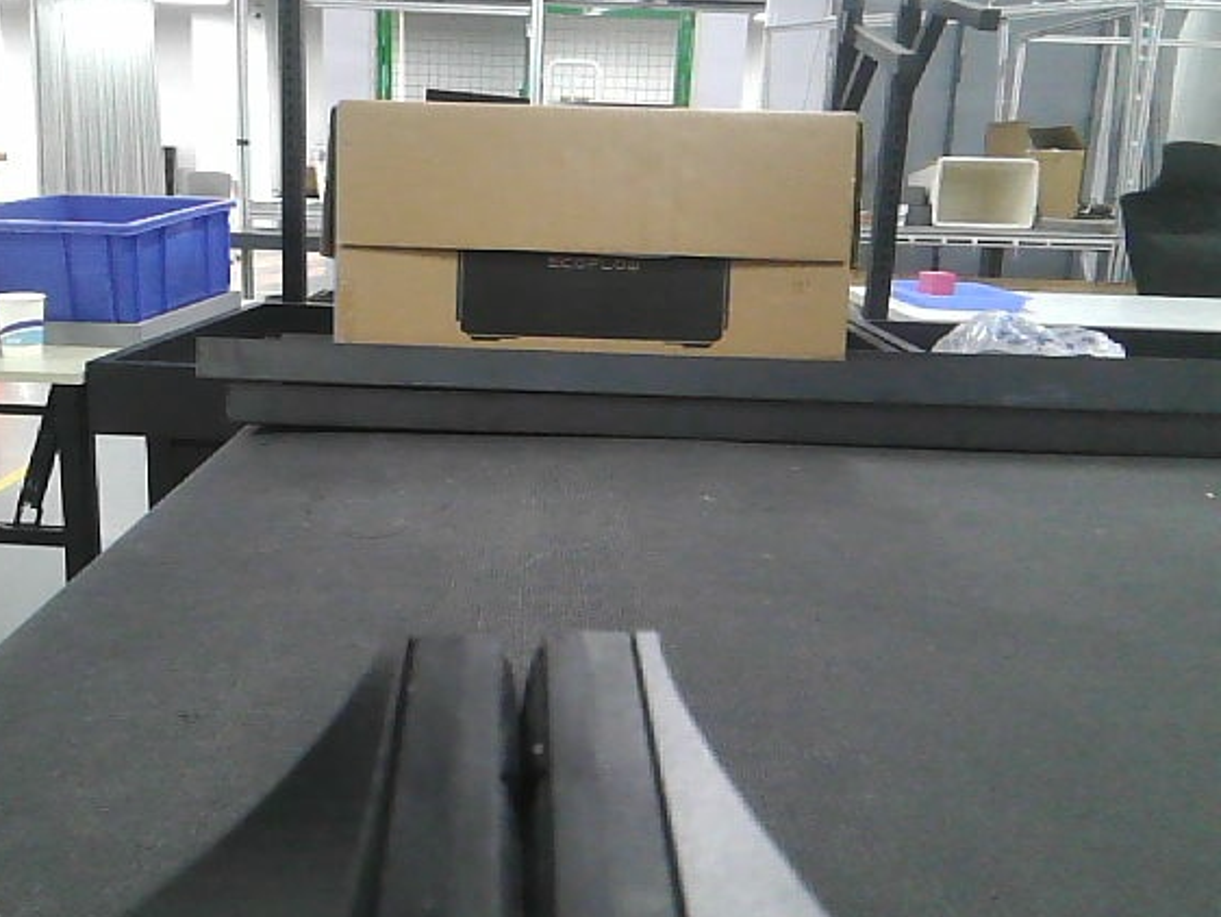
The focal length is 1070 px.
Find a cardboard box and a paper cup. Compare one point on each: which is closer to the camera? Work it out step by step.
Cardboard box: at (518, 229), depth ≈ 93.4 cm
Paper cup: at (16, 307), depth ≈ 141.9 cm
Depths: 93.4 < 141.9
Closer: cardboard box
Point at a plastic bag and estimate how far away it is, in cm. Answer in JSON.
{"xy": [991, 333], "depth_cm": 166.5}
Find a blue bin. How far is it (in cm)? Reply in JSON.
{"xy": [114, 257], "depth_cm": 148.7}
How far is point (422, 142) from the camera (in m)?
0.93
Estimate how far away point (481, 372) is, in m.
0.93
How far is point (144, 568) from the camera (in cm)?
64.8
